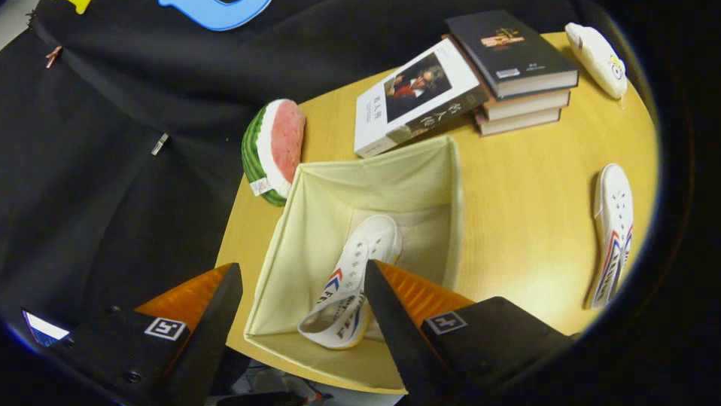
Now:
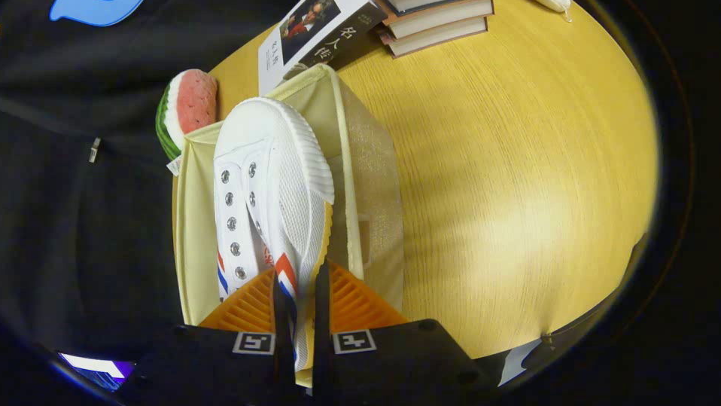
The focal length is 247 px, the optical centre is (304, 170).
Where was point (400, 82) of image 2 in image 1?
[482, 160]
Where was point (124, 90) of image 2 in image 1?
[208, 98]
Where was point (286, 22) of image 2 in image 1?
[392, 80]
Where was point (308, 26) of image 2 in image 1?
[416, 92]
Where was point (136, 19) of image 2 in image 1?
[242, 32]
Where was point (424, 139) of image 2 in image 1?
[493, 213]
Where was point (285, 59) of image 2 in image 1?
[389, 118]
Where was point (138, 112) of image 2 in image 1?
[214, 122]
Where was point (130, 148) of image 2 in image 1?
[192, 153]
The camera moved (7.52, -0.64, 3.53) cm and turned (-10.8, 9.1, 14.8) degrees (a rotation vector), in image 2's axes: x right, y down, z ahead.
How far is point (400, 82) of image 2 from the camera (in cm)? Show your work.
Same point in image 1: (482, 160)
Lens distortion: too large to triangulate
Estimated depth ≈ 30.8 cm
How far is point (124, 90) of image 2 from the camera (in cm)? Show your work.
Same point in image 1: (208, 98)
Lens distortion: too large to triangulate
Estimated depth ≈ 64.1 cm
